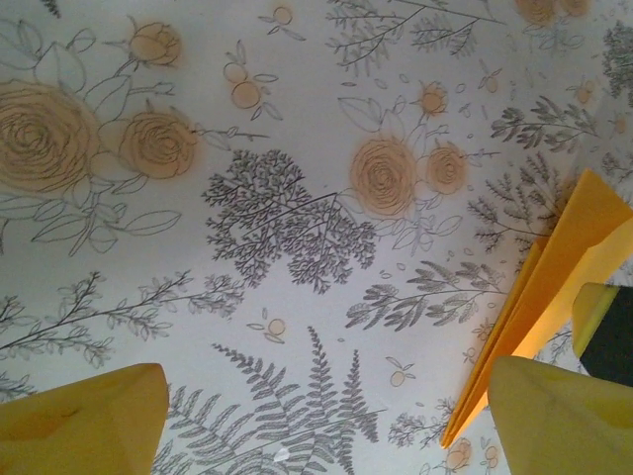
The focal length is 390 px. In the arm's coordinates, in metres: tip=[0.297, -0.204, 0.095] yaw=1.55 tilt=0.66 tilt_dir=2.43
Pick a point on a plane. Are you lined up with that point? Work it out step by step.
Plane: pixel (558, 276)
Going straight down, the gripper lands at: (243, 326)
Error right in the image ≈ 0.186 m
Error up in the image ≈ 0.016 m
Image right, in the arm's axes = (cos(yaw), sin(yaw)) = (cos(1.55), sin(1.55)) = (0.021, 1.000)
Image up, in the arm's axes = (-sin(yaw), cos(yaw)) = (-1.000, 0.021)
Move = error right * image right + error up * image up = 0.186 * (0.021, 1.000) + 0.016 * (-1.000, 0.021) = (-0.012, 0.186) m
Target = tip + move = (0.297, -0.204) + (-0.012, 0.186) = (0.285, -0.018) m
Distance to move = sqrt((-0.012)^2 + 0.186^2) = 0.186 m
Lined up (within 0.02 m)? 0.186 >= 0.02, so no
